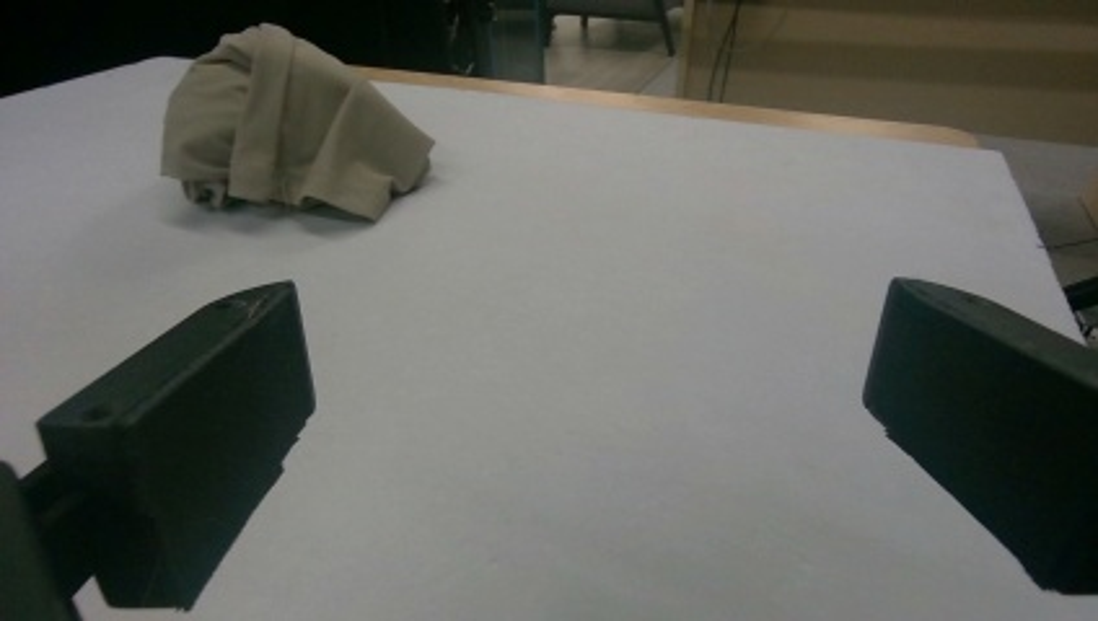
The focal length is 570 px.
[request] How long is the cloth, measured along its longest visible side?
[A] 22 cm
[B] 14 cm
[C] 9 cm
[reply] B
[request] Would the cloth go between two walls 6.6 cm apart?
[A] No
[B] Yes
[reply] A
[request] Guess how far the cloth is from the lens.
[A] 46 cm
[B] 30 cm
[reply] B
